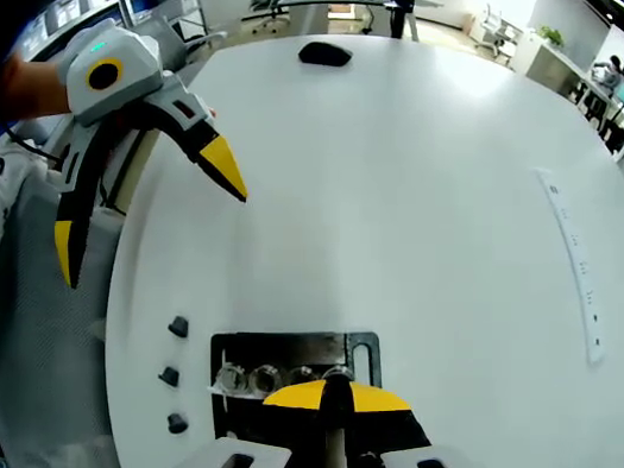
From the camera's viewpoint, the closer of the spot at [134, 273] and the spot at [430, 147] is the spot at [134, 273].
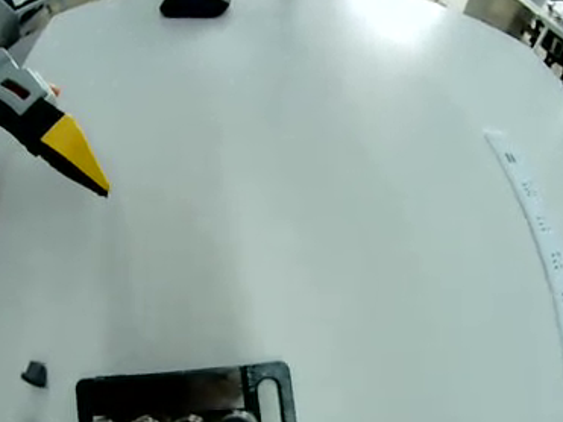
From the camera's viewpoint, the closer of the spot at [64, 140] and the spot at [216, 179] is the spot at [64, 140].
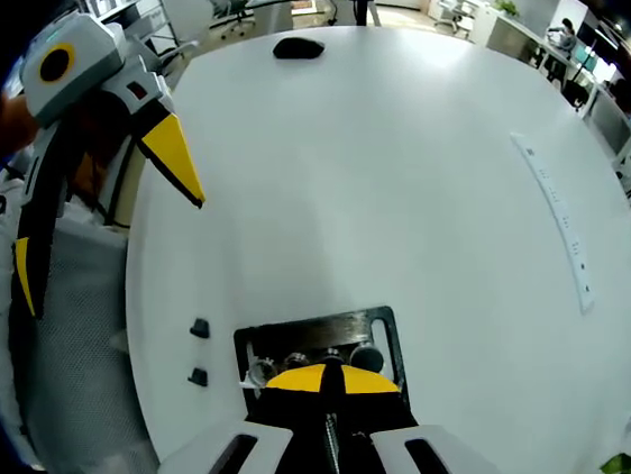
From the camera's viewpoint, the closer of the spot at [408, 60] and the spot at [436, 170] is the spot at [436, 170].
